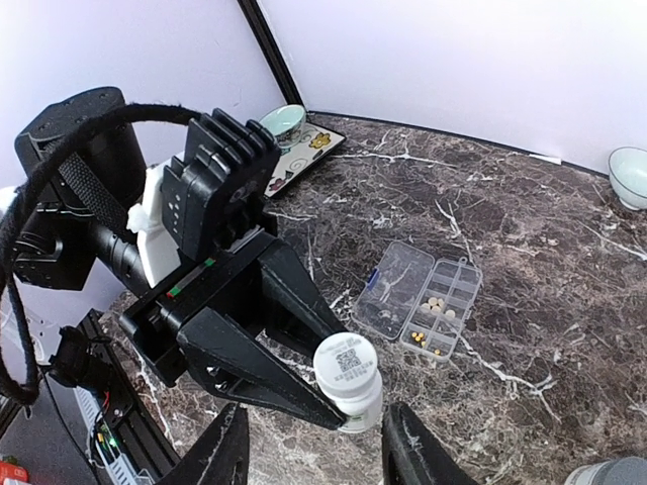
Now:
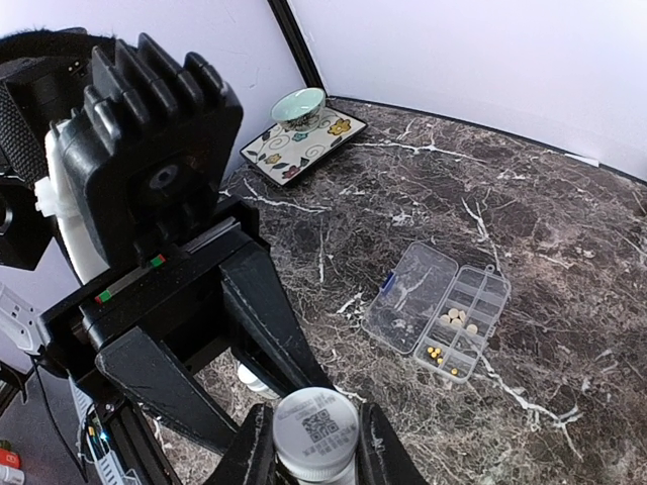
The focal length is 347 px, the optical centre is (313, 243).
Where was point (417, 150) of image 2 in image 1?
[392, 158]
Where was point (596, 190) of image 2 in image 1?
[558, 185]
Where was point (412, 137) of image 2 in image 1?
[388, 147]
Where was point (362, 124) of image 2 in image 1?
[341, 137]
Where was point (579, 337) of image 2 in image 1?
[548, 315]
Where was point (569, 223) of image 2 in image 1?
[534, 216]
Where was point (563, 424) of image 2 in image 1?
[539, 392]
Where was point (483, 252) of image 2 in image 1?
[457, 246]
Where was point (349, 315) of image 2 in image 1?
[339, 310]
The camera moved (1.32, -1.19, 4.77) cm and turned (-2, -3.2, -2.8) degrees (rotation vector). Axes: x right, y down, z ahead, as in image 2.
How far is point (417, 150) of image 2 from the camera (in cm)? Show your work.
In image 1: (392, 158)
Lens distortion: small
Corrected for the turn = (392, 158) rotated by (2, 3.2, 2.8) degrees = (418, 148)
Shift in y = 148 - 150 = -2 px, too small to triangulate
Depth by eye ≈ 55.7 cm
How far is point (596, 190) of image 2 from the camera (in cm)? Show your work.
In image 1: (558, 185)
Lens distortion: too large to triangulate
Depth by eye ≈ 37.6 cm
